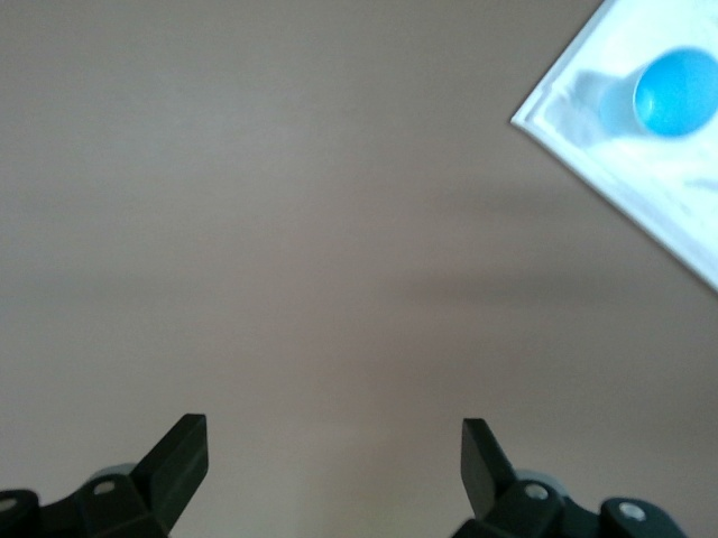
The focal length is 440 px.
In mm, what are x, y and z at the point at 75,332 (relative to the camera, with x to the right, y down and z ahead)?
(-326, 67, 490)

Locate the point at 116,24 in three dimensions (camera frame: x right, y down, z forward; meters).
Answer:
(-0.237, -0.240, 0.414)

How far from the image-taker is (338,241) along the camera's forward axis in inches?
18.22

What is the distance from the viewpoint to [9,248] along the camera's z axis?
1.541 ft

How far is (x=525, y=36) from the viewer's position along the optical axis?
414 mm

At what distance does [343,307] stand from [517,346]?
20.2 cm

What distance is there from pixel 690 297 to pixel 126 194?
2.033 ft

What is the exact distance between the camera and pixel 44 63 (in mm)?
424

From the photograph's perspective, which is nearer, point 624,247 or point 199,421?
point 199,421

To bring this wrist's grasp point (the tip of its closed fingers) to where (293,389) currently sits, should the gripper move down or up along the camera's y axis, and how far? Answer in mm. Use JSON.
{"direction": "down", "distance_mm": 73}

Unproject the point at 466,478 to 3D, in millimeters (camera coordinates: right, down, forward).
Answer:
(35, 69, 145)

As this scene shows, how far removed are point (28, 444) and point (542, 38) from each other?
2.391 ft

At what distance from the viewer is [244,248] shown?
464mm

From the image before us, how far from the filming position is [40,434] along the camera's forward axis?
520mm

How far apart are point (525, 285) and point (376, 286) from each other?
0.16 metres

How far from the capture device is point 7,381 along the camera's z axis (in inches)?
19.97

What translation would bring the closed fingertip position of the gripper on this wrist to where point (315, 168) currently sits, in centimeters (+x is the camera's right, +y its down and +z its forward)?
(-3.7, -16.9, 27.9)

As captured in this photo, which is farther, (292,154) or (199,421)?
(292,154)

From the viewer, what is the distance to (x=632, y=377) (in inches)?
19.55

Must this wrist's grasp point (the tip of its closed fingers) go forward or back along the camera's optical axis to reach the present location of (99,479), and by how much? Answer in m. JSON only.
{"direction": "back", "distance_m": 0.058}

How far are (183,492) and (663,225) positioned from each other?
51.3 cm

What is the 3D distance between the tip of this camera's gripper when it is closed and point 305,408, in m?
0.36

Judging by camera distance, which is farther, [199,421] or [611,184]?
[611,184]

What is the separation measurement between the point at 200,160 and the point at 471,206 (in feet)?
0.93

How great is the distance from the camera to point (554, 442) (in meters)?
0.51
